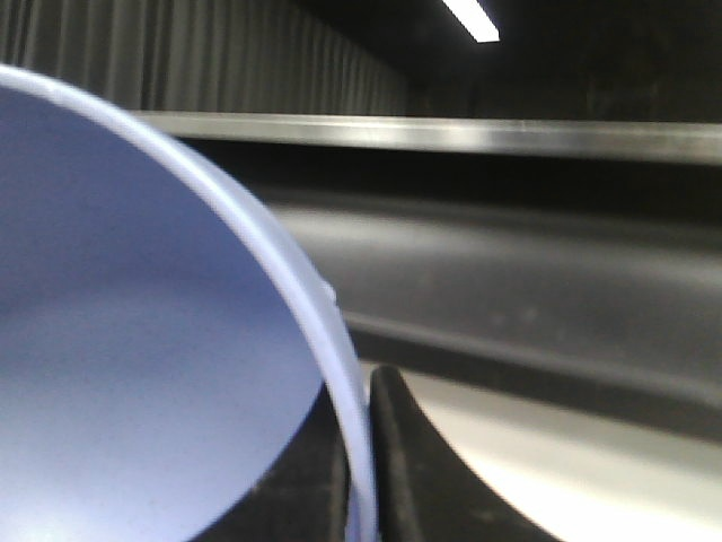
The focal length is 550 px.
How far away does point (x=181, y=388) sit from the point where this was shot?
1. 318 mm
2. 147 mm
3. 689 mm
2. 147 mm
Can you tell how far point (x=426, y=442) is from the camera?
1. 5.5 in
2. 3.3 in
2. 3.3 in
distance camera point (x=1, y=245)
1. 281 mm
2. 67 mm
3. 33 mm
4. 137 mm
4. 137 mm
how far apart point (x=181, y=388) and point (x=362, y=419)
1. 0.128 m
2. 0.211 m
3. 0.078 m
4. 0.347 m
3. 0.078 m
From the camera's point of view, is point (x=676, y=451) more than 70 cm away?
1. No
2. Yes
1. No
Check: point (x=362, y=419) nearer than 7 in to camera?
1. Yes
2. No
1. Yes
